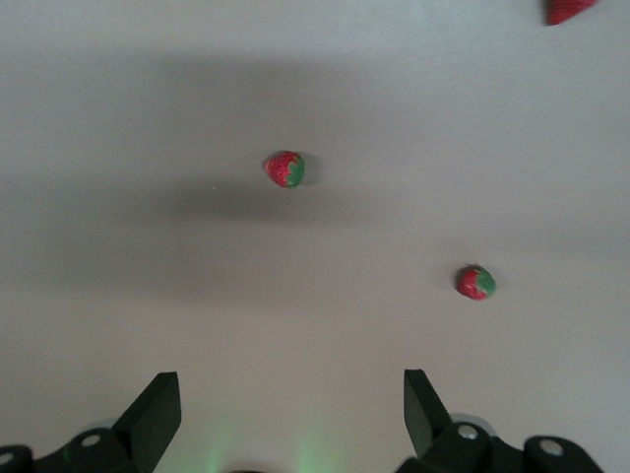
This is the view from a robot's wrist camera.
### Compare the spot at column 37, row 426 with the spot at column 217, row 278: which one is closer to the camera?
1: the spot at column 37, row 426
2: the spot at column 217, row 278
2

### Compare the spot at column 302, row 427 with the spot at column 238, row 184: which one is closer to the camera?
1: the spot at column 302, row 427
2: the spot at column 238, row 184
2

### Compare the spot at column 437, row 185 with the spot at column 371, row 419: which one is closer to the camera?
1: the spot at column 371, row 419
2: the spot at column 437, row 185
2

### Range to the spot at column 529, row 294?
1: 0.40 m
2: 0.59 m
1

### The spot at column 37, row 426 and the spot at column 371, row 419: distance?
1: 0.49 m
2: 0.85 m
1

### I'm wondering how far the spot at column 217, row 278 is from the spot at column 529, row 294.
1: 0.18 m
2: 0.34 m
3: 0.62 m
2

